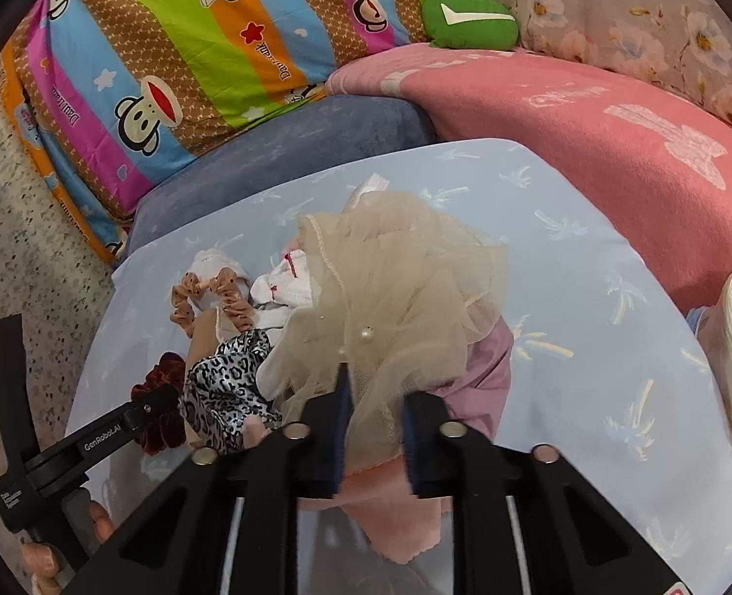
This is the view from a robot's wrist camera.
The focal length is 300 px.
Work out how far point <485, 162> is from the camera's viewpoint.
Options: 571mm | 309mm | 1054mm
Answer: 309mm
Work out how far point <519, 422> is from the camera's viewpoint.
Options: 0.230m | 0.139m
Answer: 0.139m
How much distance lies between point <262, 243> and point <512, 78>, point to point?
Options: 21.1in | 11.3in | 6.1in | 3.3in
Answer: 21.1in
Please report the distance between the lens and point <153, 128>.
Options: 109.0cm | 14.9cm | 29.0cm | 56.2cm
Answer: 56.2cm
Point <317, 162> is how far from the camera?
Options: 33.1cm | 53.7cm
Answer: 53.7cm
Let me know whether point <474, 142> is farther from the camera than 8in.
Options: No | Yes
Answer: Yes
